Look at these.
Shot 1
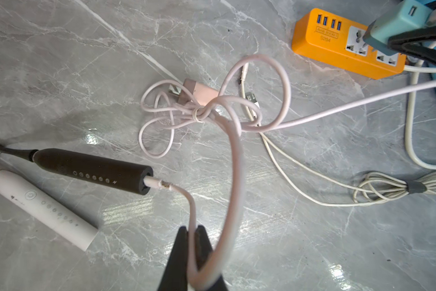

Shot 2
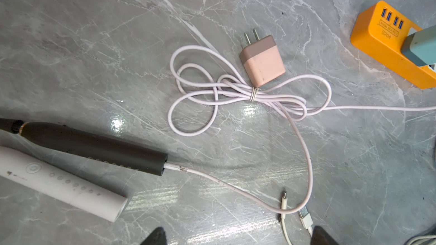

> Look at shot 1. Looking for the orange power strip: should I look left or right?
right
